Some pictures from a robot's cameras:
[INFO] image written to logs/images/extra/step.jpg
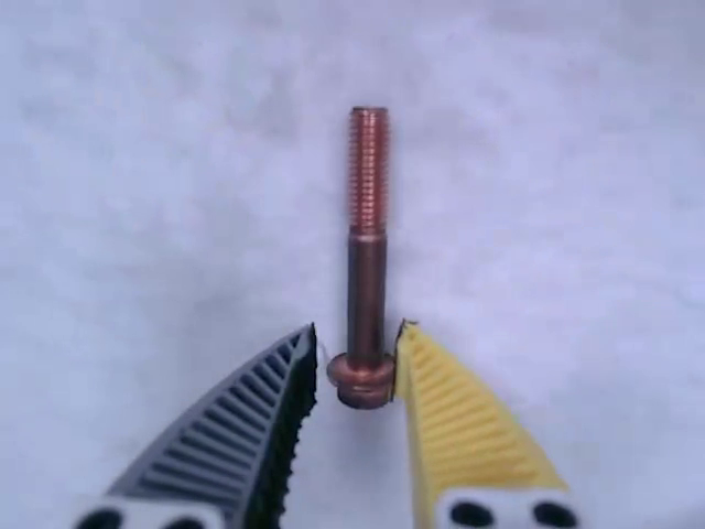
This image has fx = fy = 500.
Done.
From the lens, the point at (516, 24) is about 11cm away.
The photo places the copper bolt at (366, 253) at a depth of 12cm.
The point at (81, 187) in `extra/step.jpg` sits 14cm from the camera.
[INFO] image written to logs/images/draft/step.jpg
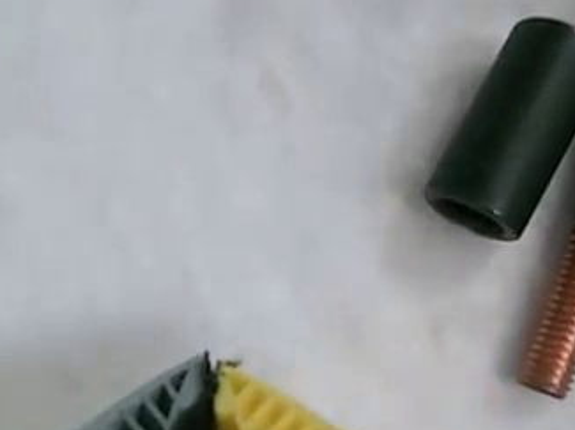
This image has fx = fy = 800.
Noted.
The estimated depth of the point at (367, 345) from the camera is 14cm.
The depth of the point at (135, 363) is 14cm.
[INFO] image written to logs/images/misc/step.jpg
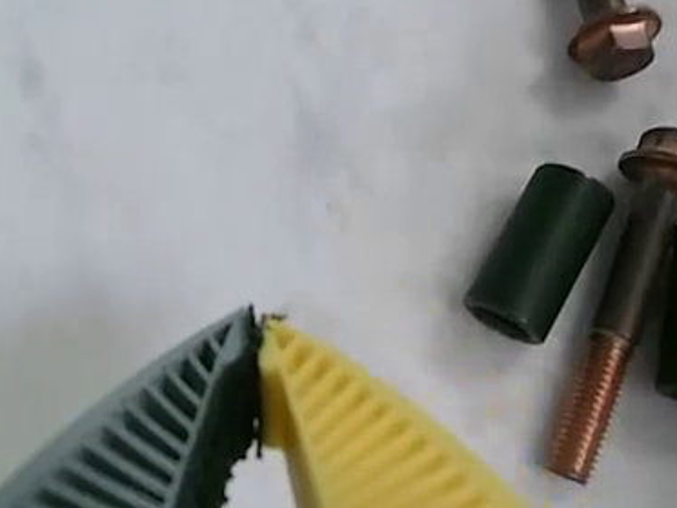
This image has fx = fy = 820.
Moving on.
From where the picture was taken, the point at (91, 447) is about 10cm away.
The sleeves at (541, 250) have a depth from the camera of 17cm.
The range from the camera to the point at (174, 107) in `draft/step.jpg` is 15cm.
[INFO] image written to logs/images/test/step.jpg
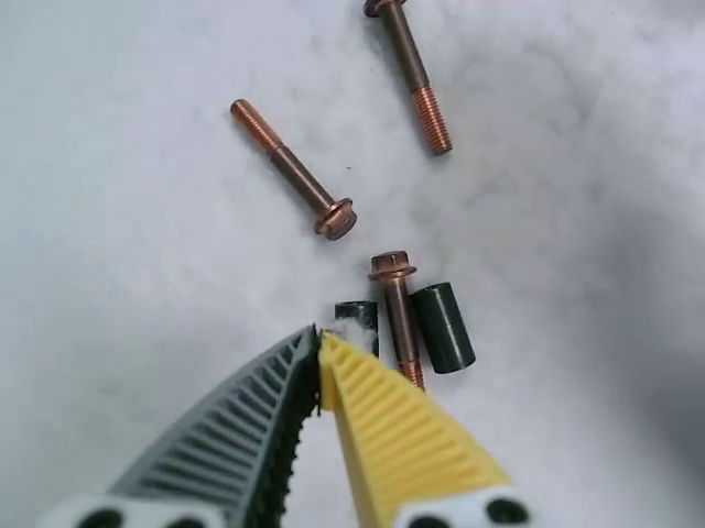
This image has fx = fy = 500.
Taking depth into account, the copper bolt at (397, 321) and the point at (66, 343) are 16cm apart.
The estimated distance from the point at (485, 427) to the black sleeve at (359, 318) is 7cm.
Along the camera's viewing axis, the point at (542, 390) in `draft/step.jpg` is 14cm out.
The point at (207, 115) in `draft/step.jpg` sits 15cm from the camera.
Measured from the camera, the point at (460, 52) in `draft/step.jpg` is 15cm away.
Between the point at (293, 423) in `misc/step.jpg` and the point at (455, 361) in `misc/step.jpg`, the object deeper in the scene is the point at (455, 361) in `misc/step.jpg`.
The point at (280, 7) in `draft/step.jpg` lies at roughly 15cm from the camera.
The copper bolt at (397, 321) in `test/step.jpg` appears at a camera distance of 21cm.
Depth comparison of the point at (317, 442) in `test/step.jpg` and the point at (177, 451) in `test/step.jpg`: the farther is the point at (317, 442) in `test/step.jpg`.
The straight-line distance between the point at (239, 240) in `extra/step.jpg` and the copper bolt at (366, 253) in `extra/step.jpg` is 4cm.
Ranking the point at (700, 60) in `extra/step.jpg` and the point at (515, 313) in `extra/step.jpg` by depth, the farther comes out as the point at (515, 313) in `extra/step.jpg`.
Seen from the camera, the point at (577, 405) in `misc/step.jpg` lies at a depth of 17cm.
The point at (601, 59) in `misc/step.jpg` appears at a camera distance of 18cm.
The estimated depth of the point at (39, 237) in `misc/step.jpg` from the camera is 18cm.
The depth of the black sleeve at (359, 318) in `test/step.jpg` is 21cm.
